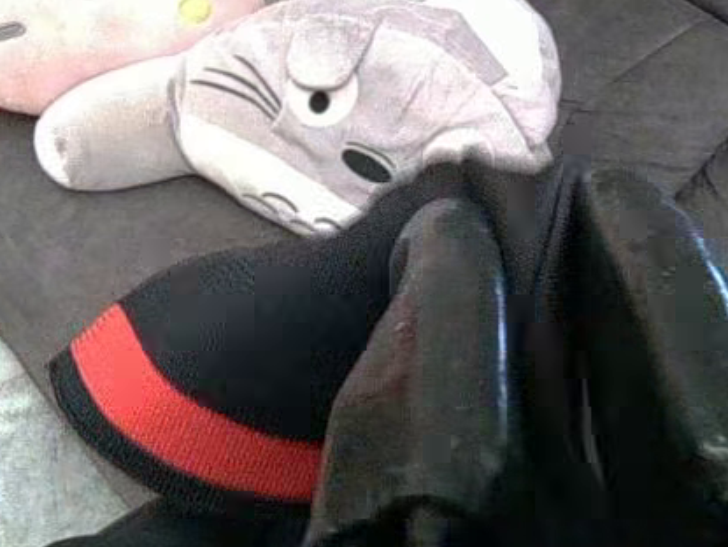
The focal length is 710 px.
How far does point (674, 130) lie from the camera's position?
75.8 centimetres

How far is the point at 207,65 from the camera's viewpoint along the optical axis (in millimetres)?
610

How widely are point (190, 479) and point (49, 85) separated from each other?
0.61 metres

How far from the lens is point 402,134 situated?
553mm

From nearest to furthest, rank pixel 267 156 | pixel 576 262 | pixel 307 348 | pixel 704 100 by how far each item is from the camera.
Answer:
pixel 576 262 < pixel 307 348 < pixel 267 156 < pixel 704 100

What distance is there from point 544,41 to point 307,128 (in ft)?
0.87

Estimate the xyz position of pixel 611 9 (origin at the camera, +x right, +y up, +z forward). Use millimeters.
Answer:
(283, 302, 775)

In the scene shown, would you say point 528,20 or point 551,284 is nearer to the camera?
point 551,284

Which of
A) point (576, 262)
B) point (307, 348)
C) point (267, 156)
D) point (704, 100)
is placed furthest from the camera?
point (704, 100)

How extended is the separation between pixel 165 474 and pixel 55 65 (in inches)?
23.53

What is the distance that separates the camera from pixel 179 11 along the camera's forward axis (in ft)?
2.13

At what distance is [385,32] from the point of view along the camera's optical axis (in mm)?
557

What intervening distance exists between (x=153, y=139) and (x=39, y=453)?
0.49m

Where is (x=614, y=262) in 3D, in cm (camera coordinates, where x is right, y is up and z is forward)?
(2.6, 0.1, 7.2)

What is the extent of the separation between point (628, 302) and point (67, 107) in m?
0.65

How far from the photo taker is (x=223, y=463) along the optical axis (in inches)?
4.45

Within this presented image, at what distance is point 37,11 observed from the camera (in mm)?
601

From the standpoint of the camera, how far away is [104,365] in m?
0.12

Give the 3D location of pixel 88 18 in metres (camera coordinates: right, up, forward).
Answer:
(-0.234, 0.218, 0.617)

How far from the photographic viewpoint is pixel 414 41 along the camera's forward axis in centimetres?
55.5

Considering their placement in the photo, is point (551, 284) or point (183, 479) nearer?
point (551, 284)

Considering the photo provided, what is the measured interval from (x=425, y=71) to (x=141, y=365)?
47.5 centimetres

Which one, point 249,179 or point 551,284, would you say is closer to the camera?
point 551,284
